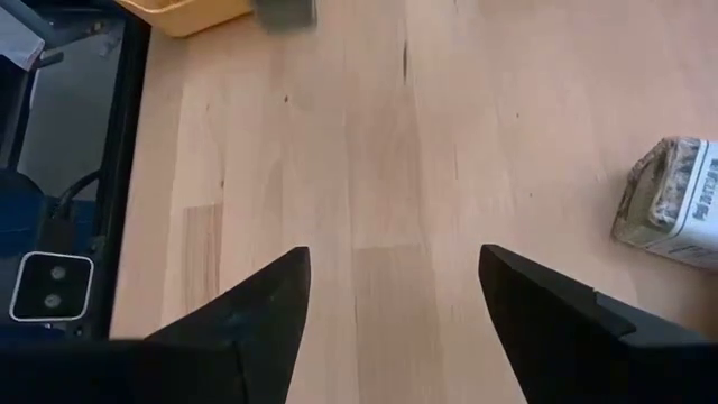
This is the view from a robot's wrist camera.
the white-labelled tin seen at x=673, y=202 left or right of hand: right
